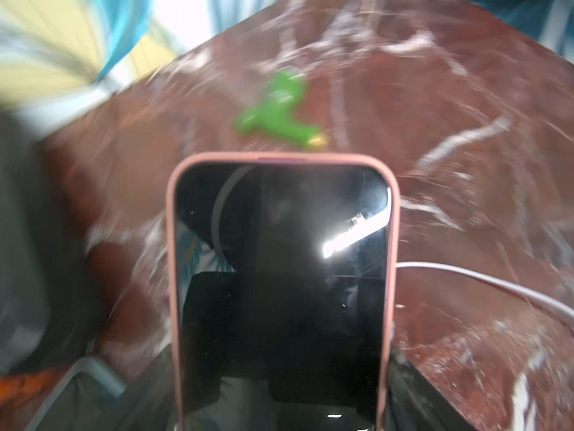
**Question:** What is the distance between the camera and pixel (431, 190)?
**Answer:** 26.6 centimetres

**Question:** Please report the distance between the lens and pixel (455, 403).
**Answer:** 20.3 centimetres

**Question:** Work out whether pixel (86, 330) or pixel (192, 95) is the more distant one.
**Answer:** Pixel (192, 95)

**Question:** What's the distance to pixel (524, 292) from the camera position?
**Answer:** 23.0 centimetres

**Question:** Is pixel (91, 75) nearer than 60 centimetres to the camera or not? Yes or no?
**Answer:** Yes

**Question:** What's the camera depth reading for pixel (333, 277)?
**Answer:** 7.9 centimetres

